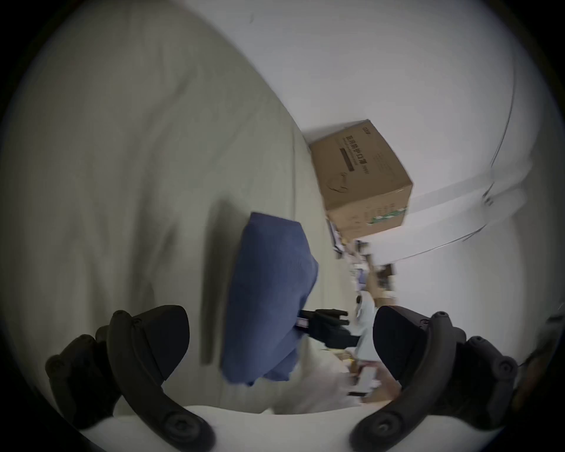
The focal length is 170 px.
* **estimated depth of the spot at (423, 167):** 129.9 cm
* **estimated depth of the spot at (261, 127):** 37.8 cm
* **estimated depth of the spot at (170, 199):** 12.8 cm
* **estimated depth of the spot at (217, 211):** 18.1 cm
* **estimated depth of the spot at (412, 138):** 100.5 cm
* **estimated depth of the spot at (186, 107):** 16.4 cm
